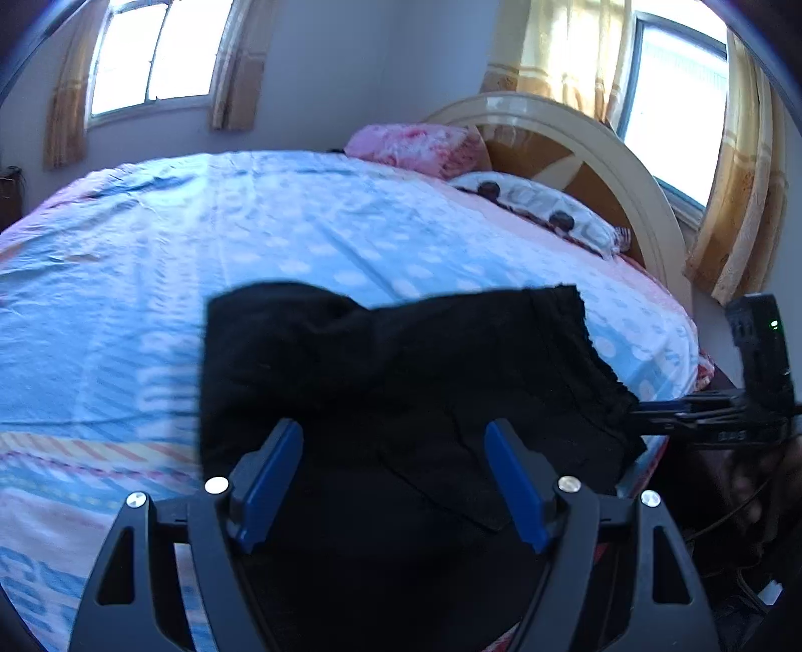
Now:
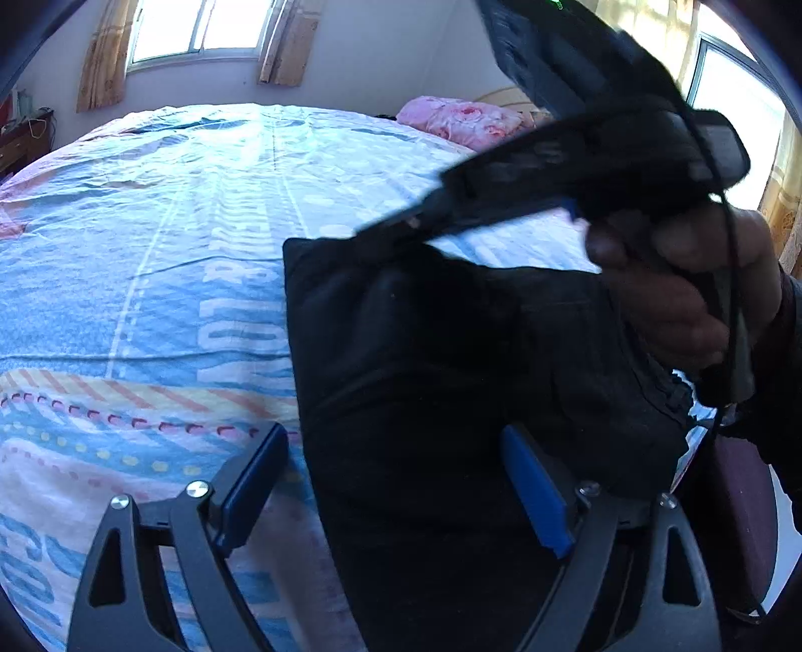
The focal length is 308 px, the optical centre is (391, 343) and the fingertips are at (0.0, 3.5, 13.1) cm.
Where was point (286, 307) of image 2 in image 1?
[204, 369]
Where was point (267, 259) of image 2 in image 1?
[194, 326]
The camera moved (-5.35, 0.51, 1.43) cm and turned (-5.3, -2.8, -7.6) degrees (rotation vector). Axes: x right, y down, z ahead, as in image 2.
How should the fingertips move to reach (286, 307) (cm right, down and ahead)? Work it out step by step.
In image 1: (204, 369)
Lens distortion: too large to triangulate
Estimated depth ≈ 15.0 cm
Right of the camera ≈ -5.3 cm
Down from the camera ≈ -1.8 cm
Offset = (right, down, depth) − fingertips = (-5.3, -1.8, 15.0) − (0.0, 3.5, 13.1) = (-5.3, -5.3, 1.9) cm
Would the fingertips close on that exact spot? no
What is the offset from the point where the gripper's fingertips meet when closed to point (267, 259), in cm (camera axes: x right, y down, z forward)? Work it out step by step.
In image 1: (194, 326)
Lens distortion: too large to triangulate
Estimated depth ≈ 18.6 cm
Right of the camera ≈ -8.2 cm
Down from the camera ≈ -5.5 cm
Offset = (right, down, depth) − fingertips = (-8.2, -5.5, 18.6) − (0.0, 3.5, 13.1) = (-8.2, -9.0, 5.5) cm
Would the fingertips close on that exact spot? no
